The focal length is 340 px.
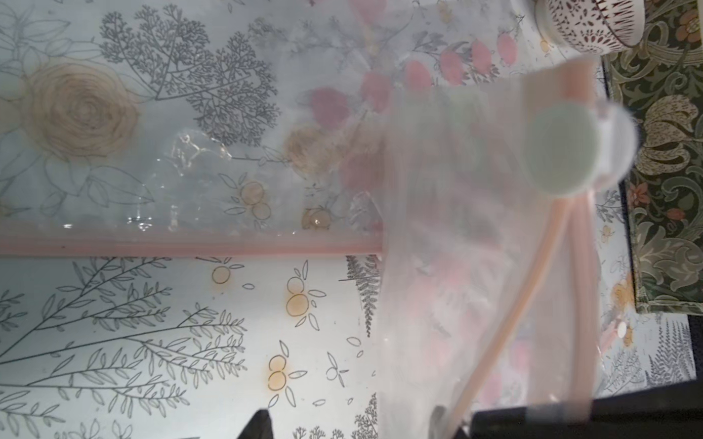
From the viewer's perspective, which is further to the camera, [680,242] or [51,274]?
[680,242]

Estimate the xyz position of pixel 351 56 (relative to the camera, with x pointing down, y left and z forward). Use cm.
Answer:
(-9.8, 0.0, 22.3)

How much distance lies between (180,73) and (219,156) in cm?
4.1

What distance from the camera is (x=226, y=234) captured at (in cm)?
16.9

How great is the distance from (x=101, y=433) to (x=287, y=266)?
0.100 metres

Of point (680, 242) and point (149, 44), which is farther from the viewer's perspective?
point (680, 242)

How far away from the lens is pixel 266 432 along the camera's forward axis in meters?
0.087

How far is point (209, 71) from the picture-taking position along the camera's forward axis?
0.575 feet

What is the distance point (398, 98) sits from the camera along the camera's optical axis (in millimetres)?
239

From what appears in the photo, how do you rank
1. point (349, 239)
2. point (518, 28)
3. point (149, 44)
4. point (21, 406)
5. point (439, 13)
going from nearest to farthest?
point (21, 406) → point (149, 44) → point (349, 239) → point (439, 13) → point (518, 28)

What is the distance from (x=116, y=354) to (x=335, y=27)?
20.5 centimetres

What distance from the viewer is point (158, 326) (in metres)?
0.149

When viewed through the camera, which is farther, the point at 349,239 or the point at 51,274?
the point at 349,239

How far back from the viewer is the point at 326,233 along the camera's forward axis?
7.77 inches

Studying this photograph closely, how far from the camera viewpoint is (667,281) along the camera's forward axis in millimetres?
373

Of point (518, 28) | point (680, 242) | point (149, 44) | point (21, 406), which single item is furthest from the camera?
point (680, 242)

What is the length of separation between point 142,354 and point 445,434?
0.129m

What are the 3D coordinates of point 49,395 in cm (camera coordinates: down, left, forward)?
(6.4, 11.6, 12.8)

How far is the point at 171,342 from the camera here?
15.1 centimetres

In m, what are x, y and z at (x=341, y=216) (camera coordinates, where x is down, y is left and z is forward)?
(-0.001, 0.006, 0.204)

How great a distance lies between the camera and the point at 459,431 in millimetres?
82

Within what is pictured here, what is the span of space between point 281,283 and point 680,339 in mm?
526

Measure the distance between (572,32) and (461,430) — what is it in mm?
348
